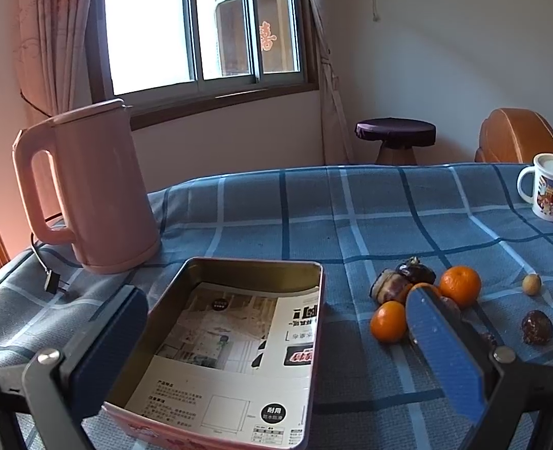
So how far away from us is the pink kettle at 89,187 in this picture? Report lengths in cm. 36
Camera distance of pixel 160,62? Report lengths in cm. 126
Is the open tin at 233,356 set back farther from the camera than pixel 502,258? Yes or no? no
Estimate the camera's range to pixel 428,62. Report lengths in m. 2.05
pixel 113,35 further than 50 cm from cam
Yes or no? yes
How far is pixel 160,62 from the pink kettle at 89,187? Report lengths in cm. 118
